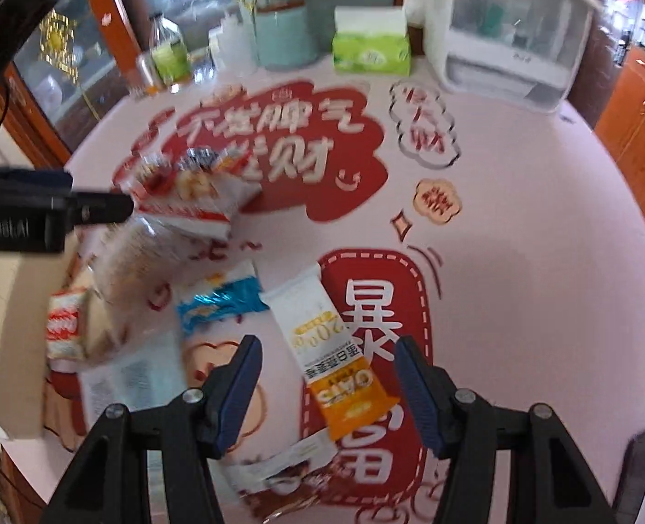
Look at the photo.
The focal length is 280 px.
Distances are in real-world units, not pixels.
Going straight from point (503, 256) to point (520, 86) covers thirteen inches.
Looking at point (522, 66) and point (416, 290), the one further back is point (522, 66).
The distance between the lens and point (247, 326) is nine inches.
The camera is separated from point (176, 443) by two inches.
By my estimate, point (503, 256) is nine inches from the camera.
